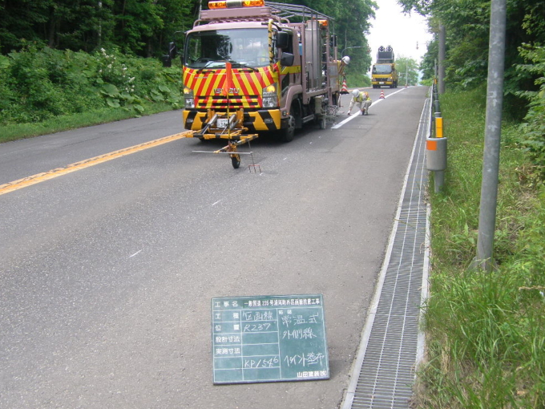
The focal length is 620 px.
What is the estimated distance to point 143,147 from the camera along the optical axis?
1363cm

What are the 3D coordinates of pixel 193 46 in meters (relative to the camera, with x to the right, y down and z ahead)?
(-1.79, -3.59, 14.03)

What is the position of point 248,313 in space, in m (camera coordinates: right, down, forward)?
(-0.16, 0.75, 4.25)

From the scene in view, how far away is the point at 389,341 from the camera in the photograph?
181 inches

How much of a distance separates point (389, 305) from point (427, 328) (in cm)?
70

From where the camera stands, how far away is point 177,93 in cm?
2803

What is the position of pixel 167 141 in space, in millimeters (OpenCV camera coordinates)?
(-2477, -1478, 14550)

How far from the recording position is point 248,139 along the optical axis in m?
12.0

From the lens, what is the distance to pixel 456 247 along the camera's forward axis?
6092 millimetres

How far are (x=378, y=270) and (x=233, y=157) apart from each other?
17.9 ft

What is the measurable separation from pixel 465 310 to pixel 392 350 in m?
0.59

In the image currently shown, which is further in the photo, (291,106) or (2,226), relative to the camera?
(291,106)

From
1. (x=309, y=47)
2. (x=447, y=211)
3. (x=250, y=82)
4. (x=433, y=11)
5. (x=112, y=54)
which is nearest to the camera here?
(x=447, y=211)

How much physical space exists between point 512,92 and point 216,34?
6545mm

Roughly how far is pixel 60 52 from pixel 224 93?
14.4m

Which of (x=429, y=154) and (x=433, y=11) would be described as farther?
(x=433, y=11)

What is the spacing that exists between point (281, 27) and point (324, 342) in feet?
36.8

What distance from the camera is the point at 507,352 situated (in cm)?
370

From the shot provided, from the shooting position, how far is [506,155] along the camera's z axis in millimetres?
9974

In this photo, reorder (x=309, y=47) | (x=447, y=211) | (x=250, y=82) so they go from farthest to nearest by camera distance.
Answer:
(x=309, y=47), (x=250, y=82), (x=447, y=211)

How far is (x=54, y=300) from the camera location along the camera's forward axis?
210 inches

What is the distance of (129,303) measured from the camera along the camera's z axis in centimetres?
528

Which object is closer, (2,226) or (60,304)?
(60,304)
